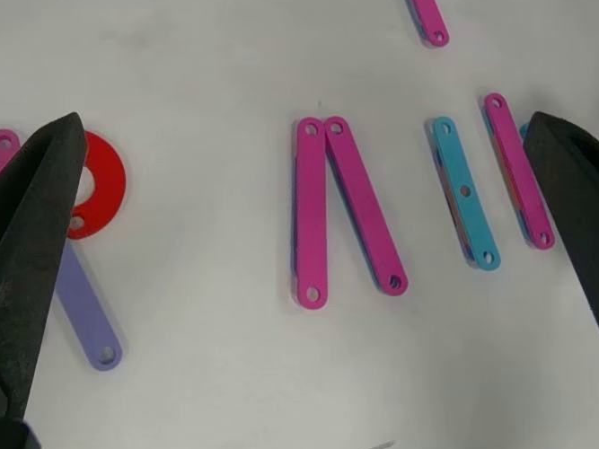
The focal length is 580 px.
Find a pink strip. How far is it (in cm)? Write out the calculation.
Location: (508, 131)
Opposite edges: (492, 94), (544, 248)
Apparent size = √((544 − 492)² + (248 − 94)²) = 163 px
Real size ≈ 12.8 cm
Distance = focal length × real size / apparent size = 580 × 12.8 / 163 = 45.5 cm
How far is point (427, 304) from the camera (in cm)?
39.6
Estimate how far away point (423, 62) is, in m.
0.469
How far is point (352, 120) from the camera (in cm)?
42.8
